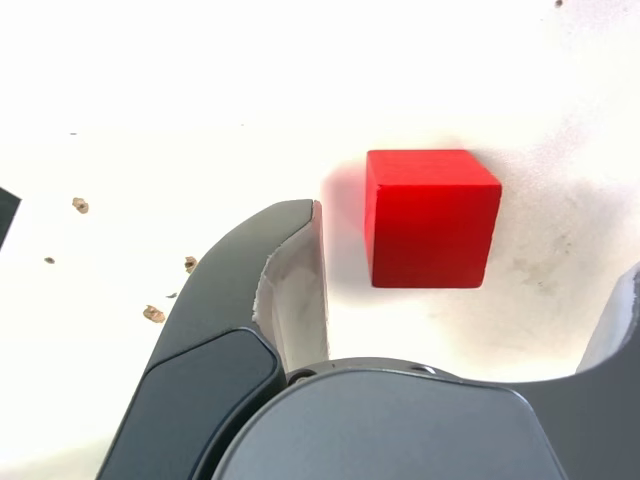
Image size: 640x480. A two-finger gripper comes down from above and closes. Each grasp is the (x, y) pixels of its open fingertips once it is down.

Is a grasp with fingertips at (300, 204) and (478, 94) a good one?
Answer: No

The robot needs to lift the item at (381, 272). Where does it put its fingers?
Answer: [[397, 292], [439, 91]]

